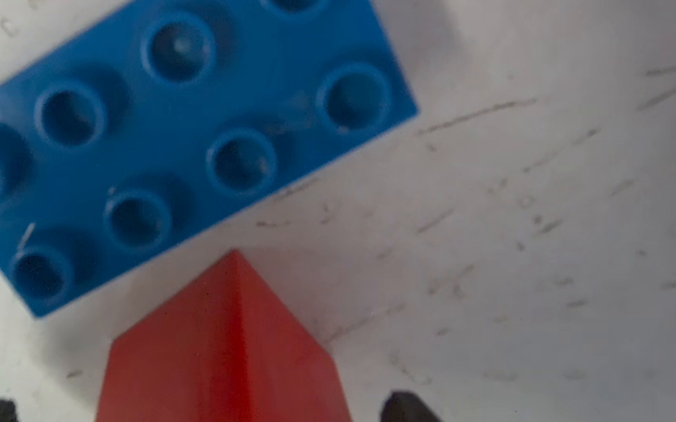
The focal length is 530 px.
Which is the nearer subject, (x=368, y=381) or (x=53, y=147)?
(x=53, y=147)

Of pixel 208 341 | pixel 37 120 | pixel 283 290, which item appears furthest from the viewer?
pixel 283 290

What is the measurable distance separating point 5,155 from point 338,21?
1.82 inches

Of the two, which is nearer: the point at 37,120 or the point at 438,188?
the point at 37,120

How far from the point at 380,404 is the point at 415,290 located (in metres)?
0.025

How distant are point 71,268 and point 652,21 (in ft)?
0.321

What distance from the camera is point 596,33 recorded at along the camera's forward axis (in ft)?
0.322

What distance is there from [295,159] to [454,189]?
4.1cm

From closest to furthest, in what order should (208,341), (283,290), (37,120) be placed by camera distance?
(37,120)
(208,341)
(283,290)

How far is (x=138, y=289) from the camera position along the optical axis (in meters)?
0.099

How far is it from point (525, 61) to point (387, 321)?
0.051 metres

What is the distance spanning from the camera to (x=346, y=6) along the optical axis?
67 millimetres

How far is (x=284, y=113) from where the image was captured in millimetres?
70

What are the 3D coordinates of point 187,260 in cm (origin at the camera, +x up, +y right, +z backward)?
(-0.9, -2.8, -9.9)

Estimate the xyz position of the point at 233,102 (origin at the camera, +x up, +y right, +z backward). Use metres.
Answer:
(0.013, -0.014, -0.068)

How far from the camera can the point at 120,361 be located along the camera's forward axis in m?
0.096

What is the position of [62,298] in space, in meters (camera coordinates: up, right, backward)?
(-0.012, -0.039, -0.072)

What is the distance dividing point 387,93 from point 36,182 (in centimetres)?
4.8

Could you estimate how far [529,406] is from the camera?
0.428 ft

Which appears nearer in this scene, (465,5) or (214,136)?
(214,136)

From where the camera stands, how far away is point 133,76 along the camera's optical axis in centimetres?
6.3

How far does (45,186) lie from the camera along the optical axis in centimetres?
6.7

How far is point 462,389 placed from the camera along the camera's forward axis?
125mm
